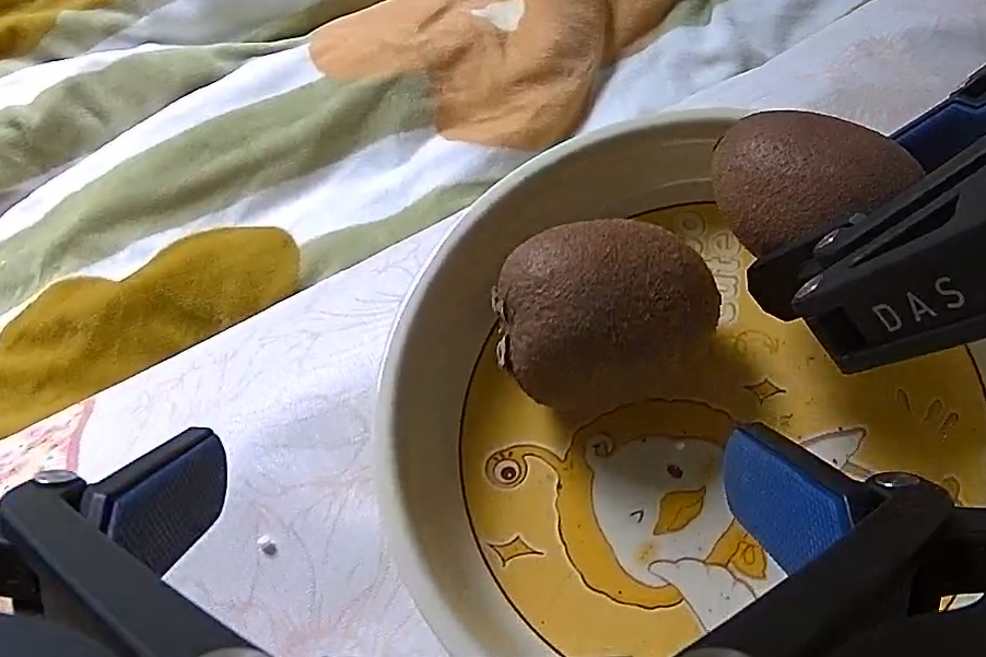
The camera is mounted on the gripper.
Input: Quick check: is the kiwi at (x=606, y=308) narrow enough for fingers that open to 8 cm? Answer in JSON.
Output: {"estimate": true}
Input: quick one: in the image, would the cream-and-yellow plate at (x=539, y=530) go down or up to get to the kiwi? Answer in JSON.
Output: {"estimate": "up"}
